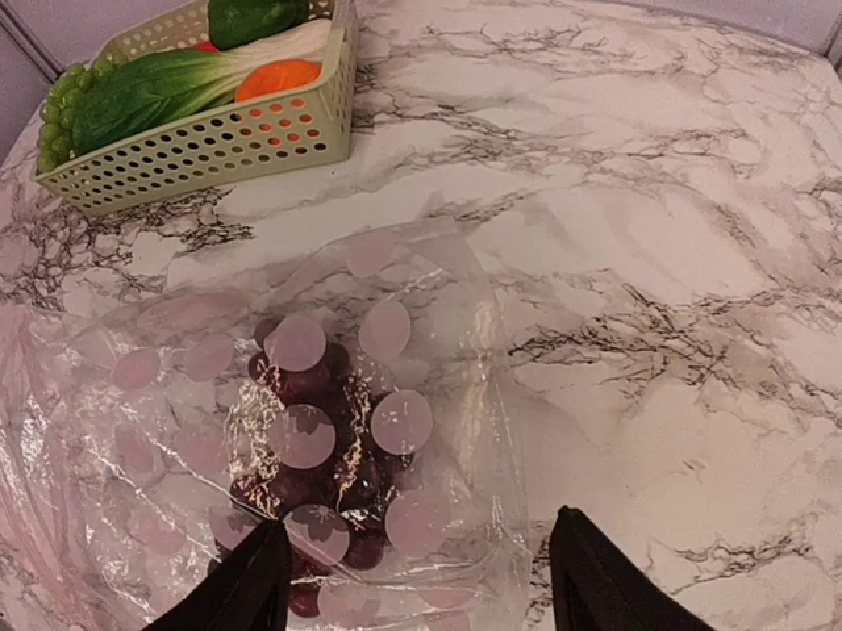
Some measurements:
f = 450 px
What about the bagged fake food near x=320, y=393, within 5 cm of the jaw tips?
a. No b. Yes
a. No
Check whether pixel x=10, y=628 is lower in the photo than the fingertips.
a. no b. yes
b. yes
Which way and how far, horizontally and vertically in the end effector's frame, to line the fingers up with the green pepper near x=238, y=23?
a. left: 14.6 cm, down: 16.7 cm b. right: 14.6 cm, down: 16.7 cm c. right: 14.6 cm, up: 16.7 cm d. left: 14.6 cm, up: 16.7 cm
d. left: 14.6 cm, up: 16.7 cm
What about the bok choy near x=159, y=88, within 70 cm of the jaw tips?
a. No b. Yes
b. Yes
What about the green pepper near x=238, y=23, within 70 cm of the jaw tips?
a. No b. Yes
b. Yes
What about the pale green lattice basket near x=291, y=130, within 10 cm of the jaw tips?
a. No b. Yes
a. No
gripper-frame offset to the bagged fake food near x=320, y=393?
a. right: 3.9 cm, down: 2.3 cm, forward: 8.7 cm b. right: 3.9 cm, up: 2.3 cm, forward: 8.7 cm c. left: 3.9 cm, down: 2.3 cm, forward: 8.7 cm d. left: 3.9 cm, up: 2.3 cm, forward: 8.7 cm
c. left: 3.9 cm, down: 2.3 cm, forward: 8.7 cm
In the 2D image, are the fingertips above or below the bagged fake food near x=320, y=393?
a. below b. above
a. below
